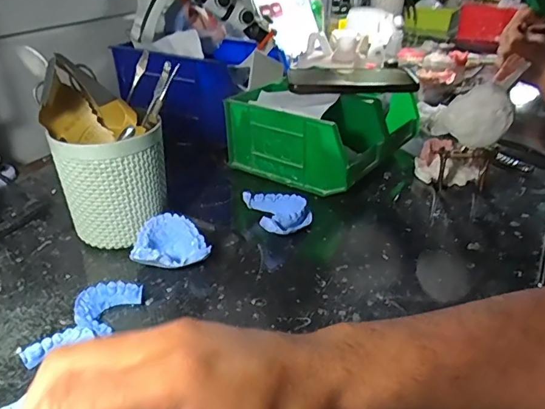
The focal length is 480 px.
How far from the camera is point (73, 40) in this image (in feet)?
2.22

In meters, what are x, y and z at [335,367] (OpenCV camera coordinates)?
(0.030, 0.077, 0.225)

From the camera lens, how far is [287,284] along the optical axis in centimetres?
40.8

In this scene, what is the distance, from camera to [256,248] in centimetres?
45.2

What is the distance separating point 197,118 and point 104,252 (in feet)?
0.85

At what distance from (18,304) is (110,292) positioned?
0.08 metres

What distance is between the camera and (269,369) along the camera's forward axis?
0.21 m

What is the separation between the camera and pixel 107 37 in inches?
27.12

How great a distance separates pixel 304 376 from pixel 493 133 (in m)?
0.35

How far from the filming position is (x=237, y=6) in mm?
616

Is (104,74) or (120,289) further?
(104,74)

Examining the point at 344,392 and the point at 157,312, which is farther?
the point at 157,312

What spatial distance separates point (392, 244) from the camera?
0.46 meters

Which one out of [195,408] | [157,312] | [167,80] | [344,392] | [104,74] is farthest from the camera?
[104,74]

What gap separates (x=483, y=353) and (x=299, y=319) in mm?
154

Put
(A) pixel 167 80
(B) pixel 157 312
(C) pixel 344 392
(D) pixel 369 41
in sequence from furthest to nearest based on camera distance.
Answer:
(D) pixel 369 41, (A) pixel 167 80, (B) pixel 157 312, (C) pixel 344 392

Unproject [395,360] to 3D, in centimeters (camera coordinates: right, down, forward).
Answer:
(6.0, 7.6, 23.4)

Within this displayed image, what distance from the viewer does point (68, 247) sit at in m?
0.46

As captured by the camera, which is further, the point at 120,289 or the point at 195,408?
the point at 120,289

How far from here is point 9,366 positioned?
335 mm

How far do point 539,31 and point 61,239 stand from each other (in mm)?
824

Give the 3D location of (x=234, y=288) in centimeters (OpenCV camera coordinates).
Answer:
(-3.2, 7.0, 40.3)

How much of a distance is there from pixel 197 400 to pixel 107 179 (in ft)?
0.88
